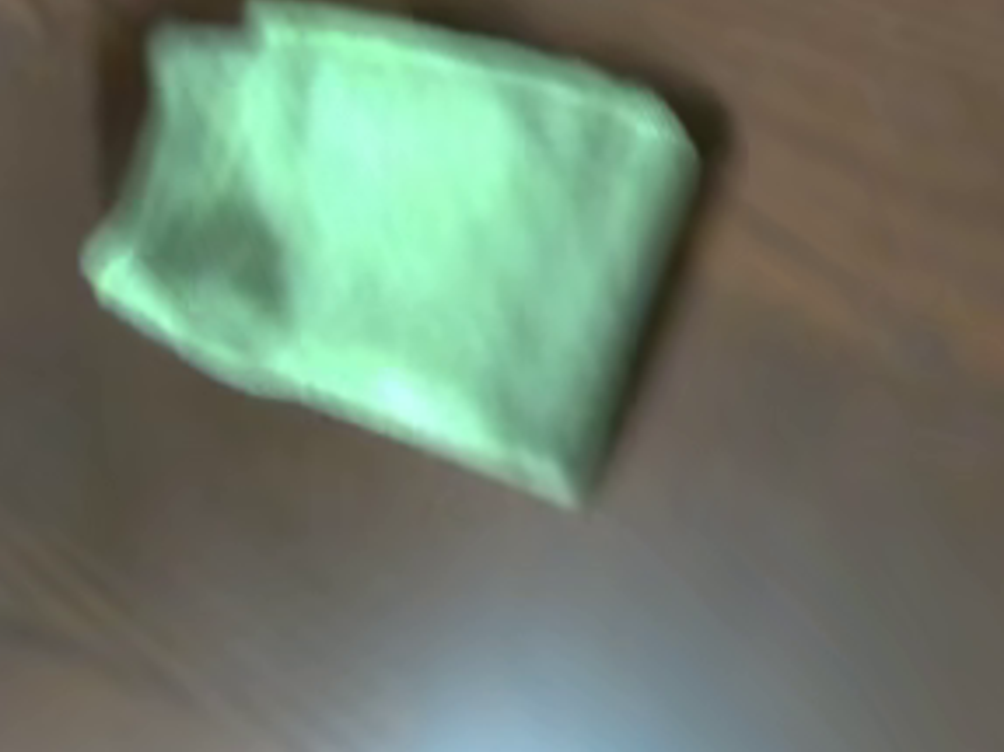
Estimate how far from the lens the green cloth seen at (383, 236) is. About 308 millimeters.
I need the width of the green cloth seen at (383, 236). About 108 millimeters.
